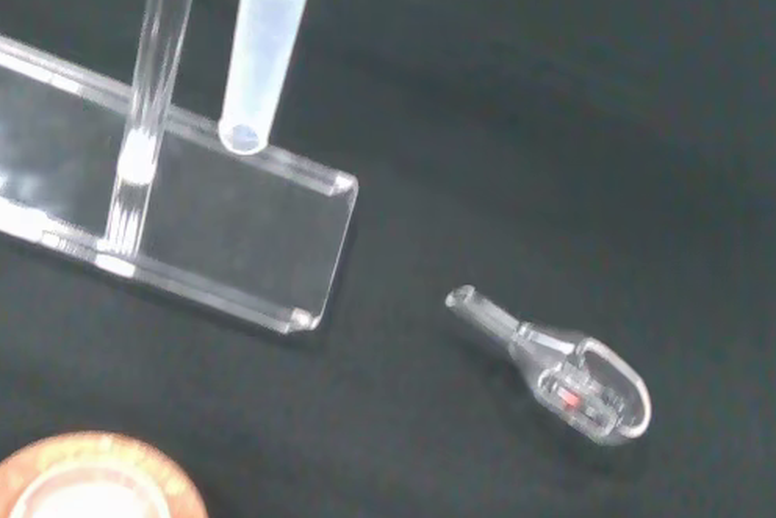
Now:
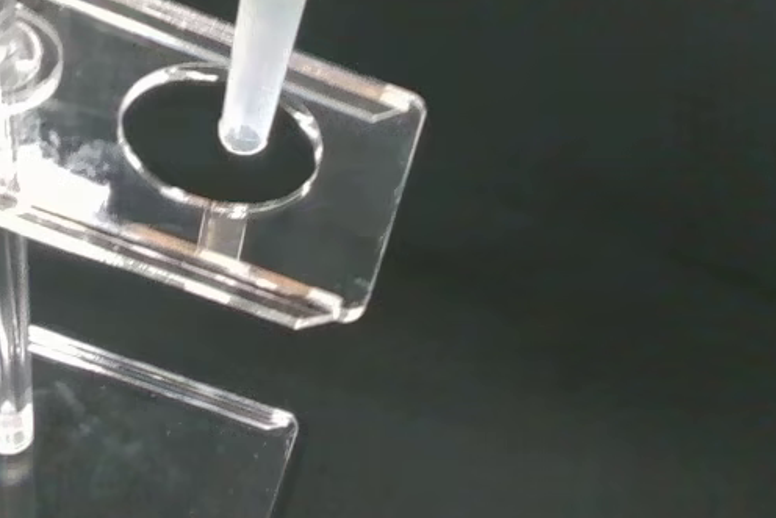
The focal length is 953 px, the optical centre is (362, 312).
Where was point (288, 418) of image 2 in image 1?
[349, 182]
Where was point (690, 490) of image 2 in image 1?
[666, 265]
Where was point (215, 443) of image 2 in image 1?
[292, 197]
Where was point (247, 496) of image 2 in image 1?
[321, 236]
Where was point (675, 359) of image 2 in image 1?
[652, 174]
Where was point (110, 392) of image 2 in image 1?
[205, 152]
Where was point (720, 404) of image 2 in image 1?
[688, 209]
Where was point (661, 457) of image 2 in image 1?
[642, 241]
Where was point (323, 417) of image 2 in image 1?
[375, 188]
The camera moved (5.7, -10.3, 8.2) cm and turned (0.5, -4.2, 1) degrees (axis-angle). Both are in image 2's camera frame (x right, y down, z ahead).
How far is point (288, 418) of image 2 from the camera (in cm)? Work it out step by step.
Same point in image 1: (349, 182)
Lens distortion: small
Without the rotation = (349, 182) rotated by (-0.5, 4.2, -1) degrees = (417, 190)
Parallax in y = 190 − 418 = -228 px
Pixels from centre = 190 − 312 = -122 px
Depth = (focal length × move down − pixels from centre × move ahead) ÷ parallax = (953 × (-10.3) − (-122) × 8.2) ÷ (-228) = (-9815.9 − (-1000.4)) ÷ (-228) = -8815.5 ÷ (-228) = 38.7 cm
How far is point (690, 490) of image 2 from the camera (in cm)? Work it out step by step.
Same point in image 1: (666, 265)
Lens distortion: small
Without the rotation = (666, 265) rotated by (-0.5, 4.2, -1) degrees = (744, 266)
Parallax in y = 266 − 490 = -224 px
Pixels from centre = 266 − 312 = -46 px
Depth = (focal length × move down − pixels from centre × move ahead) ÷ parallax = (953 × (-10.3) − (-46) × 8.2) ÷ (-224) = (-9815.9 − (-377.2)) ÷ (-224) = -9438.7 ÷ (-224) = 42.1 cm
